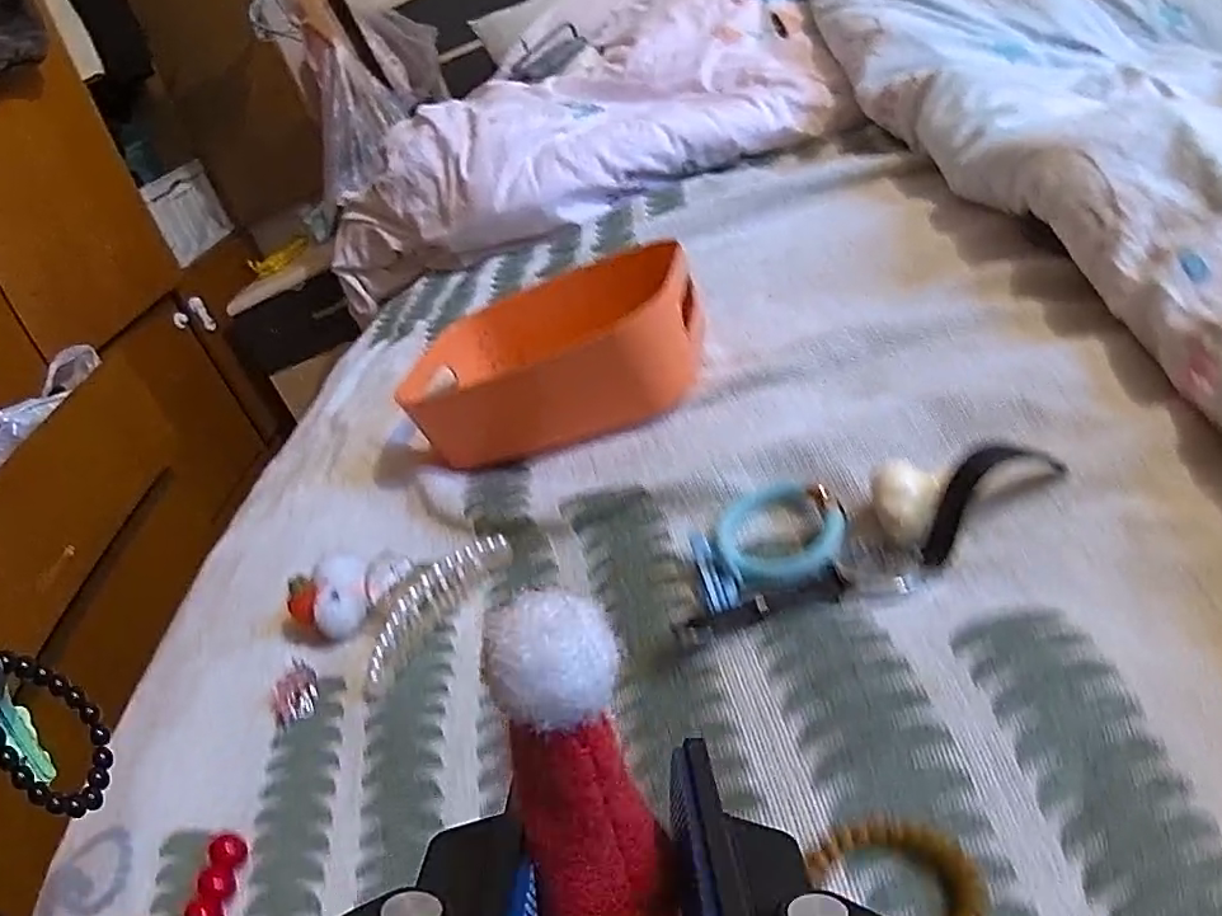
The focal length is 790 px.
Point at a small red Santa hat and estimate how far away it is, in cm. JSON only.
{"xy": [596, 844], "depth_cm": 9.2}
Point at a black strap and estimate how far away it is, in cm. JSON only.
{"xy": [985, 460], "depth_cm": 28.8}
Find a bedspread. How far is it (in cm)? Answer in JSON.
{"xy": [1195, 781], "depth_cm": 18.5}
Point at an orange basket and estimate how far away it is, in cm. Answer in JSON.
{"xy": [596, 351], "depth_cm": 42.7}
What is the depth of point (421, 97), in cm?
126.8
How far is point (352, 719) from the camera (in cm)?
37.1
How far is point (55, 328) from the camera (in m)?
1.113
